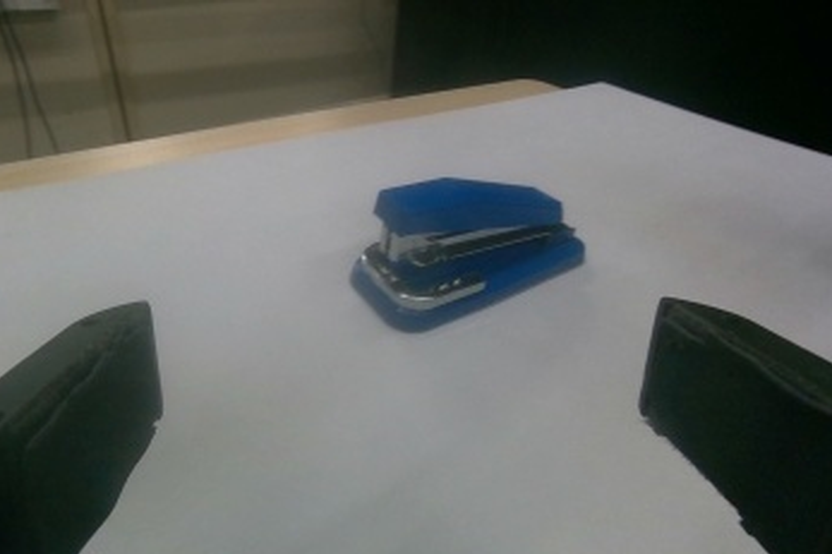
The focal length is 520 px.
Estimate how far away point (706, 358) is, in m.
0.077
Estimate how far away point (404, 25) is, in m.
1.385
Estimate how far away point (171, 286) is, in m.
0.266
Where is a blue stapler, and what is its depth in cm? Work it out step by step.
Pixel: (475, 241)
Opposite edges: (352, 281), (554, 199)
Apparent span = √((554 - 352)² + (281 - 199)²) = 218 px
Real span ≈ 12.0 cm
Depth = focal length · real span / apparent span = 520 · 12.0 / 218 = 28.6 cm
